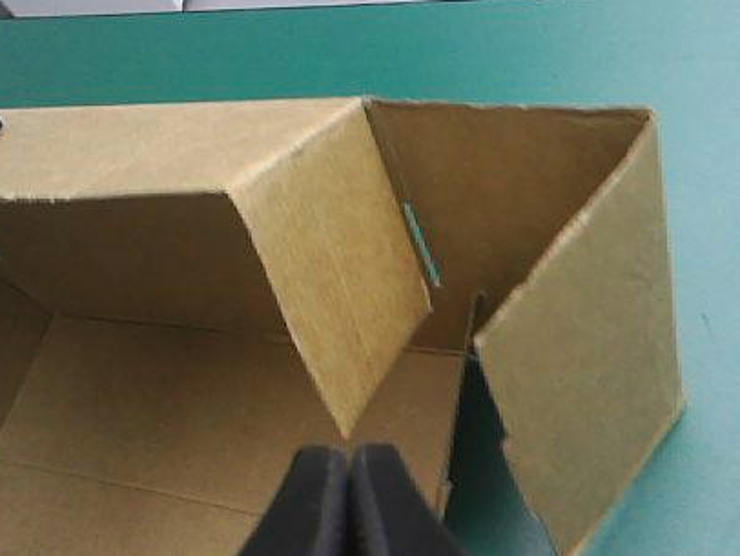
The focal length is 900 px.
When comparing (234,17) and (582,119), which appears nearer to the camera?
(582,119)

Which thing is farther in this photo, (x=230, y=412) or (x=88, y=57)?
(x=88, y=57)

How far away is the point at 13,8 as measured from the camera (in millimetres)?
1916

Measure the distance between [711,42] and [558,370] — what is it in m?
0.309

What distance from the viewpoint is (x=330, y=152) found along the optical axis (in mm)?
321

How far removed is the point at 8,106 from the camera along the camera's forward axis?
27.13 inches

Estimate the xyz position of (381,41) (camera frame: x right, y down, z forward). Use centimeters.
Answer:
(0.8, -16.0, 60.9)

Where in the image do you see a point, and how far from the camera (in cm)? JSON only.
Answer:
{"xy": [347, 414], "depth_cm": 30.2}

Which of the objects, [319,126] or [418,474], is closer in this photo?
[319,126]

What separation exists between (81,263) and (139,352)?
0.073 m

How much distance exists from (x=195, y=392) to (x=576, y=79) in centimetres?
29.0

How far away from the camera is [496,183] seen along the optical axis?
1.194 feet

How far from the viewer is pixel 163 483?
48.2 cm

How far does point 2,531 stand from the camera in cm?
49.2

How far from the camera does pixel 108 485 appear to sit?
1.606 ft

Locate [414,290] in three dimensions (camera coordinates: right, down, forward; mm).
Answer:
(18, 5, 366)

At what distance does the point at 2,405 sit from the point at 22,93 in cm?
27.7

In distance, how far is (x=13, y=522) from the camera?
1.620 feet
